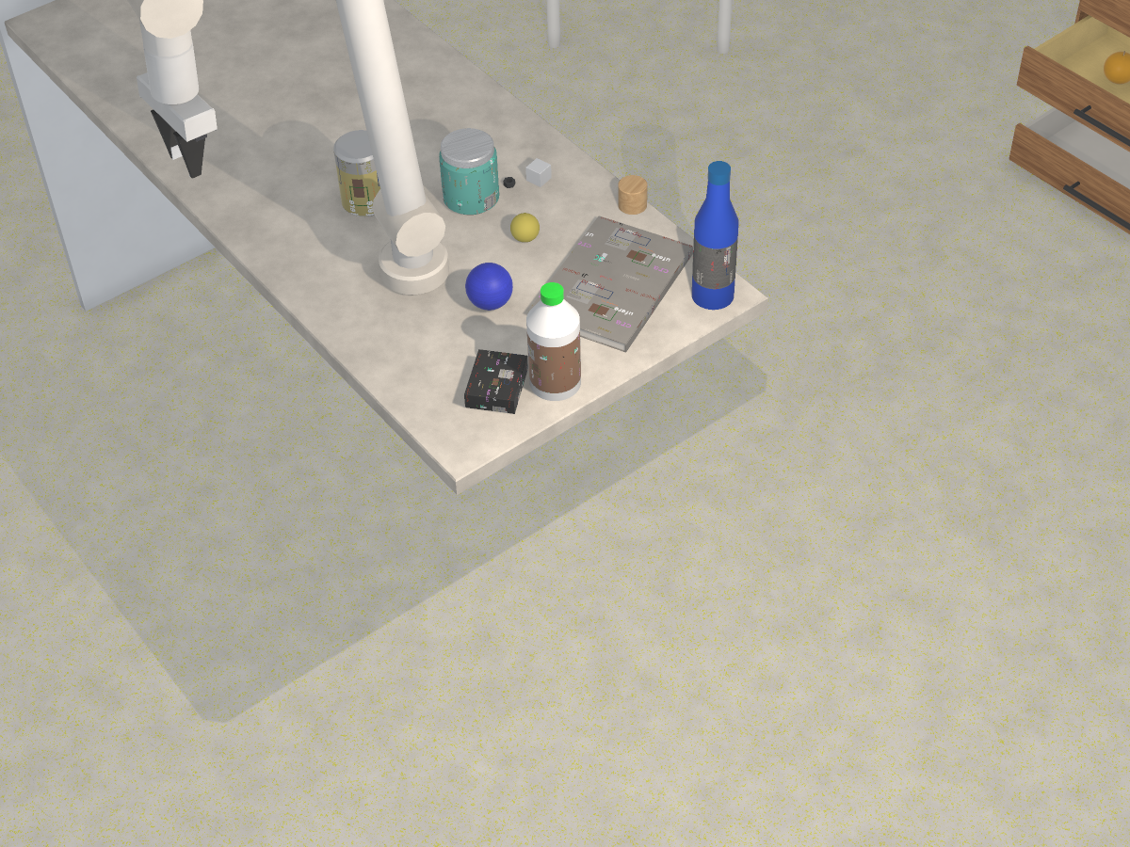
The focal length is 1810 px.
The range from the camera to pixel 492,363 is 8 ft.
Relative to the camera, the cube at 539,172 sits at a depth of 9 ft.
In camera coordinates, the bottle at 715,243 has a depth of 8 ft.
